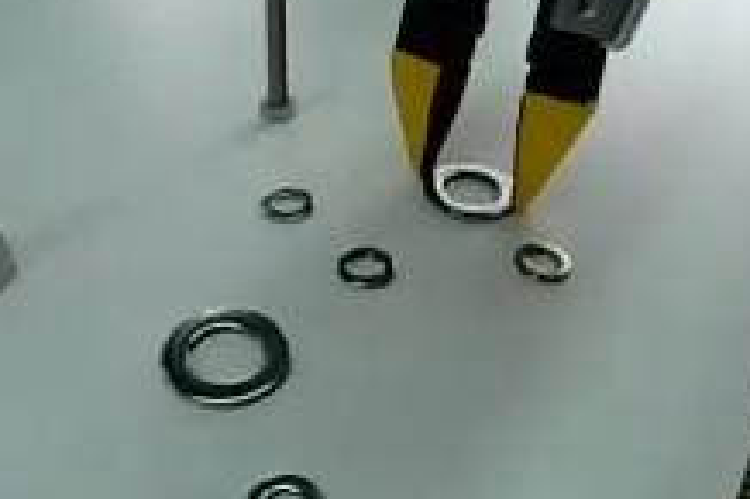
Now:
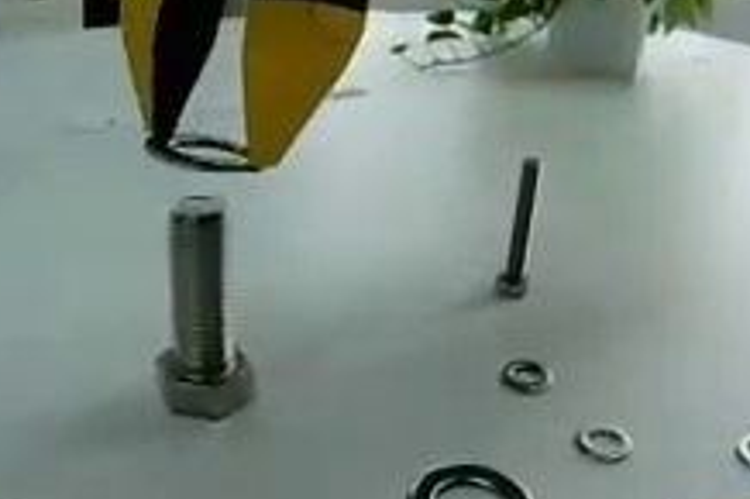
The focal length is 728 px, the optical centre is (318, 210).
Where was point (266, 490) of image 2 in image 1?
[32, 368]
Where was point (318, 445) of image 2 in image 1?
[80, 312]
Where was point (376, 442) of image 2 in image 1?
[136, 299]
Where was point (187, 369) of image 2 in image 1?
out of view
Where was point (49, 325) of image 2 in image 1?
out of view
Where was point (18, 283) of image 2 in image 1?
out of view
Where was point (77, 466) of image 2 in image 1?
out of view
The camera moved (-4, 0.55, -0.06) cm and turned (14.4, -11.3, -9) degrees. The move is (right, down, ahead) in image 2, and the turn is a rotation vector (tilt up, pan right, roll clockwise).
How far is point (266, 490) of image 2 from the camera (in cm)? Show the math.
In image 1: (32, 368)
Lens distortion: too large to triangulate
Depth by eye ≈ 19.5 cm
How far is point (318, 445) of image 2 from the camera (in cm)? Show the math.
In image 1: (80, 312)
Lens distortion: too large to triangulate
Depth by eye ≈ 21.5 cm
